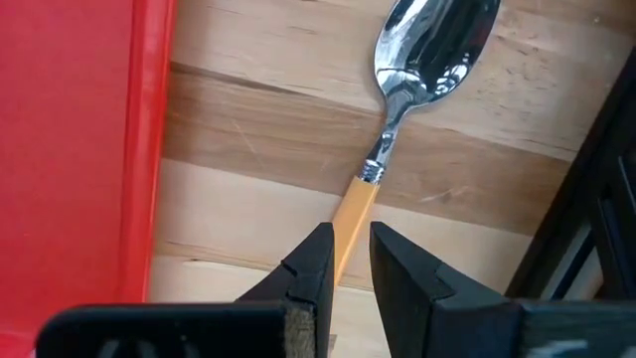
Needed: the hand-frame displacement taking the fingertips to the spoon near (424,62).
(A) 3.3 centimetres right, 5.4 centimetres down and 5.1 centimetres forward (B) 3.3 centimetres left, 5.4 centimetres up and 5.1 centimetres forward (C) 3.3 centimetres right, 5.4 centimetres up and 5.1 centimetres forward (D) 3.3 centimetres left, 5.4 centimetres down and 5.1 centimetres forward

C

